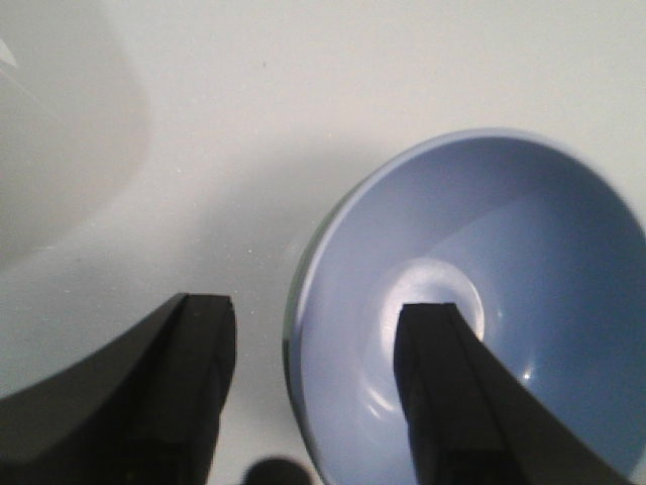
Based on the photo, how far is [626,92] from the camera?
25.1 centimetres

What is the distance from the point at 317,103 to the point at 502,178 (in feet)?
0.30

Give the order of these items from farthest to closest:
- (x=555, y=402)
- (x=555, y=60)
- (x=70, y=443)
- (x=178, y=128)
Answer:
(x=555, y=60)
(x=178, y=128)
(x=555, y=402)
(x=70, y=443)

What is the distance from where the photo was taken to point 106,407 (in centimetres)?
7.1

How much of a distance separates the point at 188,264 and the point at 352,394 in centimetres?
8.7

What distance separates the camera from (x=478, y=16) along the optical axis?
24.2 cm

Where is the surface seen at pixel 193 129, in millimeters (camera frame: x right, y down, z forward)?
(-57, -40, 218)

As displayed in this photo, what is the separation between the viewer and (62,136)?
210mm

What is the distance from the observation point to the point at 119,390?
0.247 feet

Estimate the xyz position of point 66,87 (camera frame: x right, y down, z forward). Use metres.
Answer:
(-0.110, -0.056, 0.212)

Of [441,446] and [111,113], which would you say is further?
[111,113]

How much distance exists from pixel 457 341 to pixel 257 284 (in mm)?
130

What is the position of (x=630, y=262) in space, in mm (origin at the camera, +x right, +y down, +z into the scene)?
(107, 15, 175)

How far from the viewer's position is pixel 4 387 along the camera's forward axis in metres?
0.20

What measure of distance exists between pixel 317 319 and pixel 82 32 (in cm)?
16.0

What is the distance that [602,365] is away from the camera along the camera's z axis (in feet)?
0.61

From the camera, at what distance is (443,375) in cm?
8.8

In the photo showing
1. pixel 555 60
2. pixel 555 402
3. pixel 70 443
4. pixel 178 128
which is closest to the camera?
pixel 70 443

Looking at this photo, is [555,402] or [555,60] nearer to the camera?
[555,402]

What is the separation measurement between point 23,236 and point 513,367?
0.21 m

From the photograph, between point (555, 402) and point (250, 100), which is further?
point (250, 100)

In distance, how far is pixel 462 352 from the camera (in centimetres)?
9.4

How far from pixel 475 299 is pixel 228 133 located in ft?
0.42
